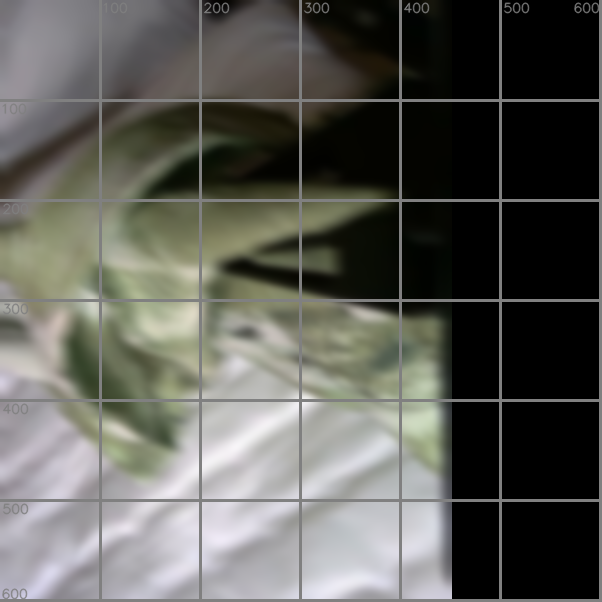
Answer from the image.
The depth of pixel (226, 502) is 373 millimeters.
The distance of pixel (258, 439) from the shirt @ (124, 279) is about 296 millimeters.
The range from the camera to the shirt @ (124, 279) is 111 millimeters.
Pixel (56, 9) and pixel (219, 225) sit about 1133 millimeters from each other.
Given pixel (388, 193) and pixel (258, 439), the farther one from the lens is pixel (258, 439).
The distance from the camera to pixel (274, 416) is 371 millimeters.
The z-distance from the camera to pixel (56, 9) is 901 millimeters.
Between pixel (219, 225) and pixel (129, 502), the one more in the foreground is pixel (219, 225).
